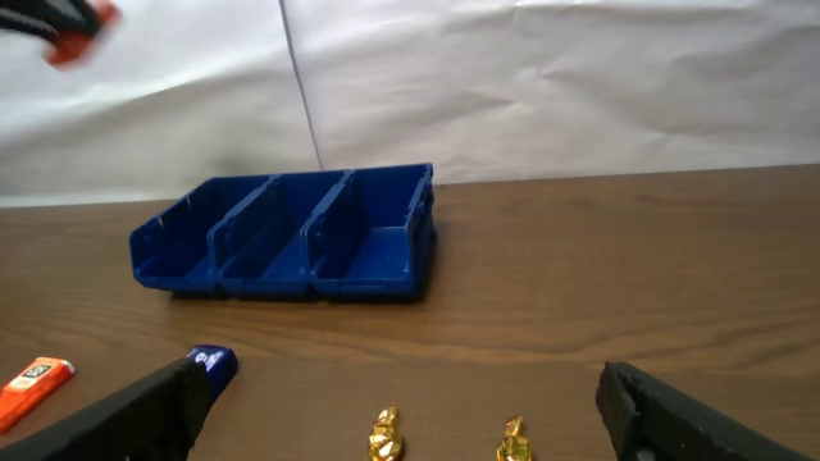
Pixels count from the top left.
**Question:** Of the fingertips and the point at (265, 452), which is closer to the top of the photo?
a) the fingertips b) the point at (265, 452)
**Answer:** a)

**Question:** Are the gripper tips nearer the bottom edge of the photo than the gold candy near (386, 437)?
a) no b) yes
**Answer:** a)

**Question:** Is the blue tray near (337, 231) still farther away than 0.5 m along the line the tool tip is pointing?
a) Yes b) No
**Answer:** b)

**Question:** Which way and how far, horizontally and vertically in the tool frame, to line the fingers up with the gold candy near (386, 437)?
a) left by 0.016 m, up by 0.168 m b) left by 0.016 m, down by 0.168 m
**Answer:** b)

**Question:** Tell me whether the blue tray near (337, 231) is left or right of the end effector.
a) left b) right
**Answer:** a)

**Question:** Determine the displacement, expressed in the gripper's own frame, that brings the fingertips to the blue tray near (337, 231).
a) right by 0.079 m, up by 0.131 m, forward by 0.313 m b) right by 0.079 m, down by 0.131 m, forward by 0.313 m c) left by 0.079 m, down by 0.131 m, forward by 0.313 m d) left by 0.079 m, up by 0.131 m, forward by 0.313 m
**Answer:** c)

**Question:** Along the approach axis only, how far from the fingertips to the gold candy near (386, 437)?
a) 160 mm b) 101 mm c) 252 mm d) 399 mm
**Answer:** b)

